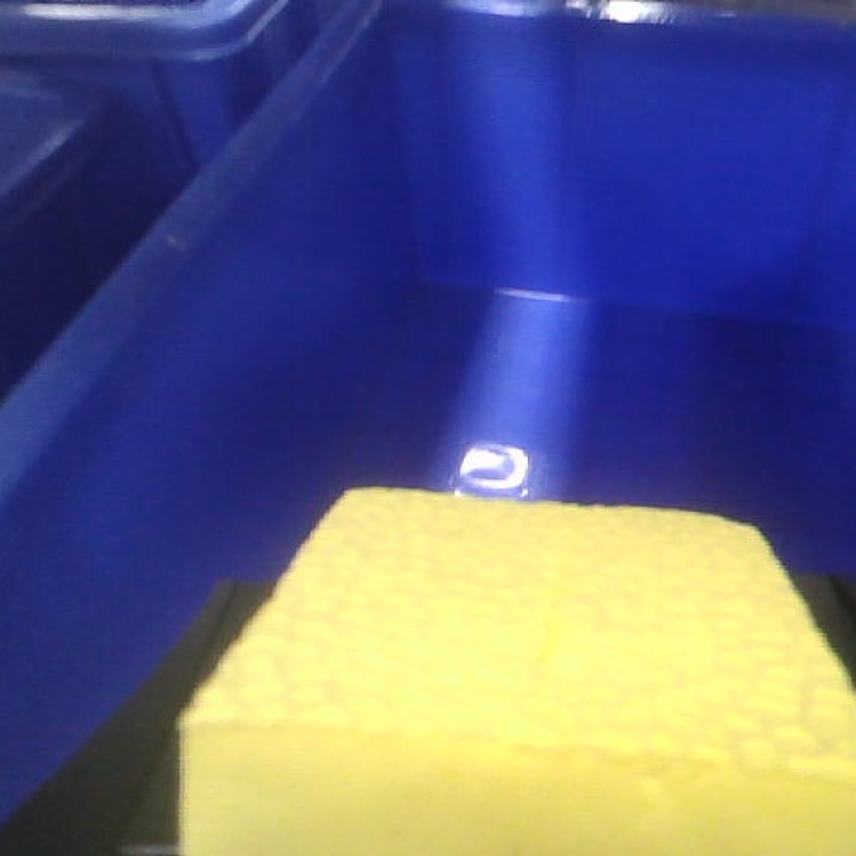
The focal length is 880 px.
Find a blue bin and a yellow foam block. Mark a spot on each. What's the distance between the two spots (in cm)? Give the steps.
Blue bin: at (765, 271), depth ~ 50.4 cm
Yellow foam block: at (468, 676), depth ~ 7.8 cm
Offset in the image plane ~ 17.0 cm
Depth offset = 50.4 - 7.8 = 42.6 cm
Straight-line distance = sqrt(offset in the image plane**2 + depth offset**2) = sqrt(17.0**2 + 42.6**2) = 45.9 cm
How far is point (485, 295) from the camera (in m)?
0.54
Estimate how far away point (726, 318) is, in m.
0.53
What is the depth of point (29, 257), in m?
0.33
